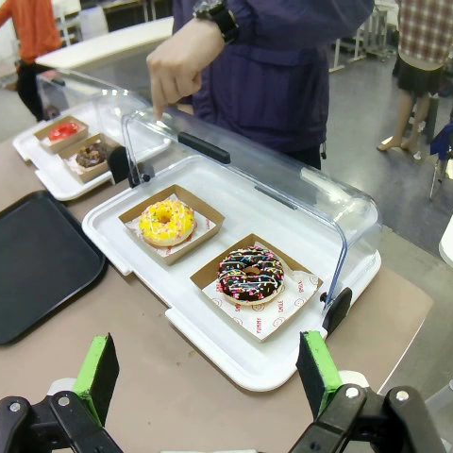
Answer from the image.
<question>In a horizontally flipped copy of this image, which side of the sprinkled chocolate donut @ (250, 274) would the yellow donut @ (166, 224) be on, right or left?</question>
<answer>Right</answer>
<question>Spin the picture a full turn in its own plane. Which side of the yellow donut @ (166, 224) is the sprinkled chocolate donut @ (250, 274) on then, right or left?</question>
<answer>Right</answer>
